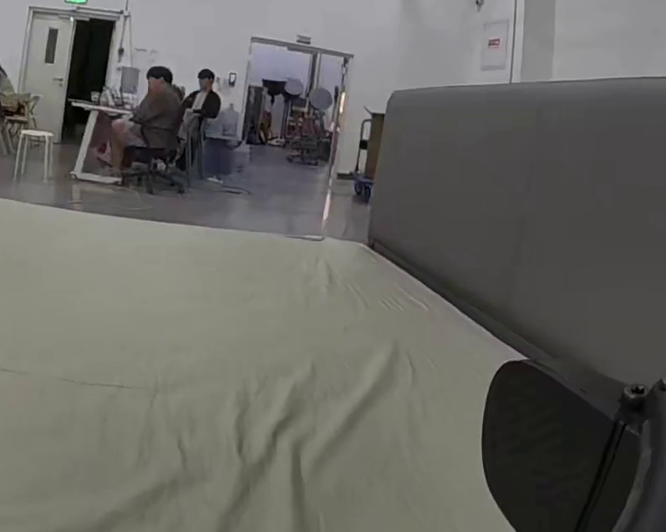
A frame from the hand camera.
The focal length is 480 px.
(1) Who's closer to the camera, the point at (382,509) or the point at (116,521)?
Solution: point at (116,521)
(2) Who's closer to the camera, the point at (252,322) or the point at (109,235)?
Solution: point at (252,322)
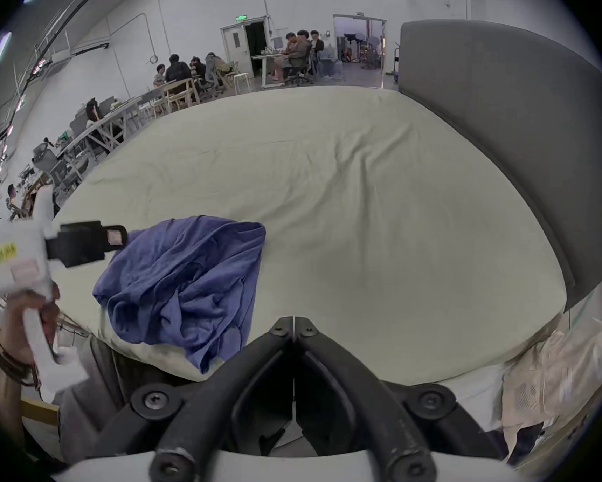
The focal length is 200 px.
(3) Who's closer to the camera, the point at (414,249) or the point at (440,191)?
Solution: point at (414,249)
(4) Who's closer to the camera, the point at (205,270) or the point at (118,214)?
Solution: point at (205,270)
